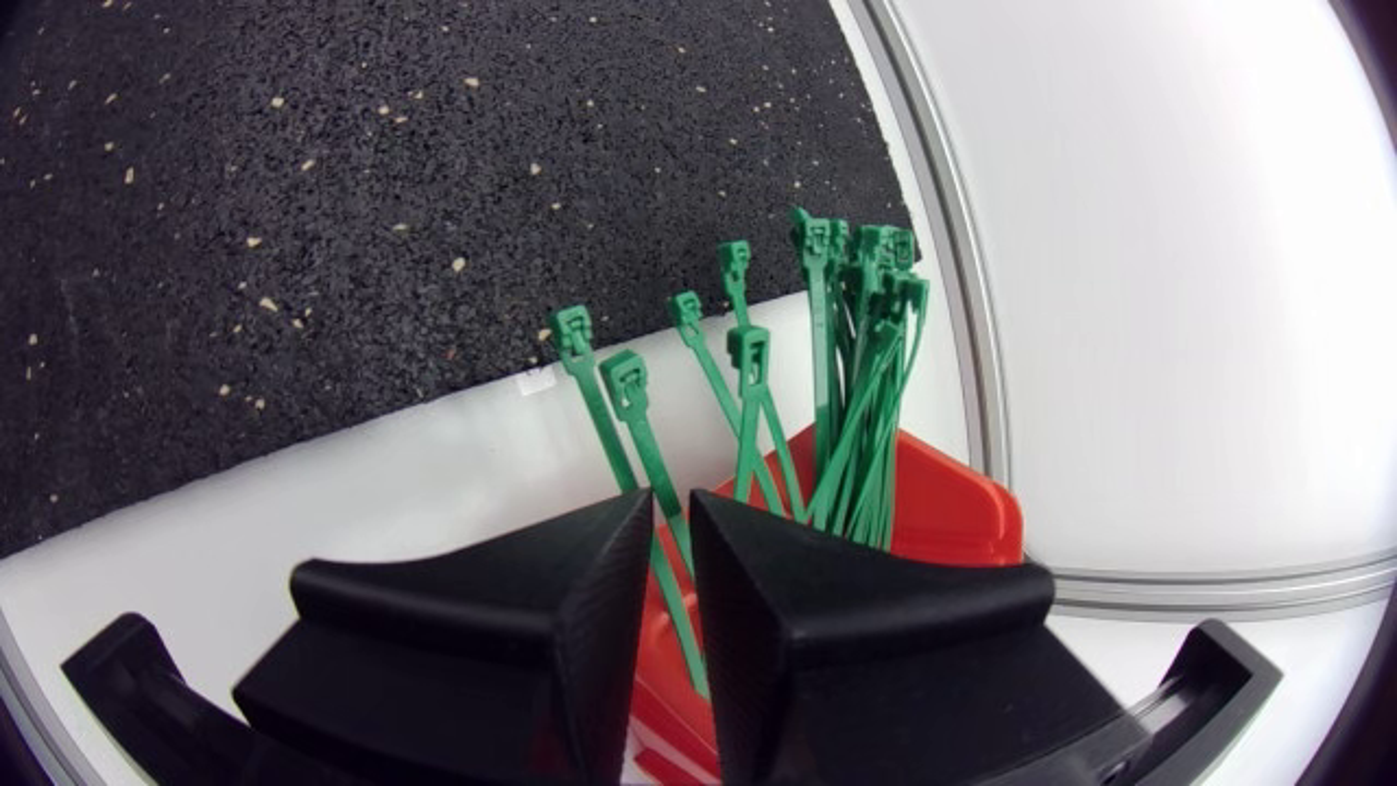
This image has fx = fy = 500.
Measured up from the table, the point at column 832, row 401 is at 75mm.
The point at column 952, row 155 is 35mm above the table.
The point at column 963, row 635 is 153mm above the table.
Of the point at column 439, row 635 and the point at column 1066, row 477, the point at column 1066, row 477 is lower.
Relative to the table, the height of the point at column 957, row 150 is 37mm.
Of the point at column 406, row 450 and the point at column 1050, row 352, the point at column 406, row 450 is lower.
